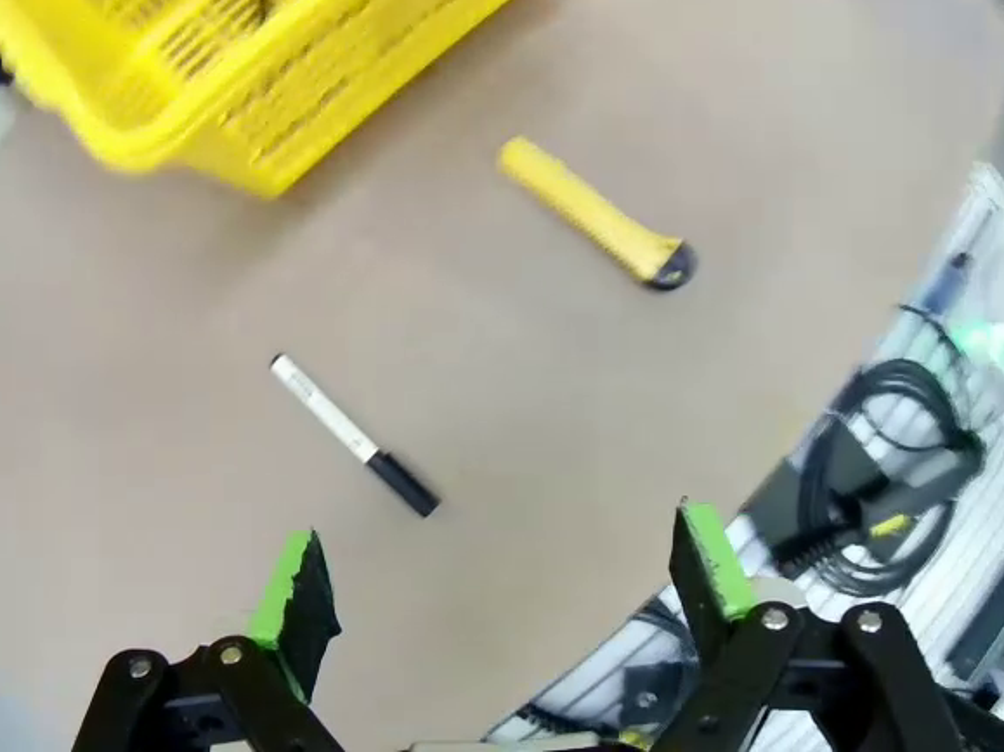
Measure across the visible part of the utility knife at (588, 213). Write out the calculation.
True span ≈ 14.8 cm
Opposite edges: (499, 154), (688, 280)
Span in the image = sqrt((688 - 499)^2 + (280 - 154)^2) = 227 px
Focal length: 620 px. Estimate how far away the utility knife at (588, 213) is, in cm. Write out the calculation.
Depth = focal length * true span / span in the image = 620 * 14.8 / 227 = 40.4 cm
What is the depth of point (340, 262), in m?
0.396
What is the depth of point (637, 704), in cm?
51.1
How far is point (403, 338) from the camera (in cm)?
39.3
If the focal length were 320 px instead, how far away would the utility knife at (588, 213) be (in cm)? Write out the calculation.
Depth = focal length * true span / span in the image = 320 * 14.8 / 227 = 20.9 cm
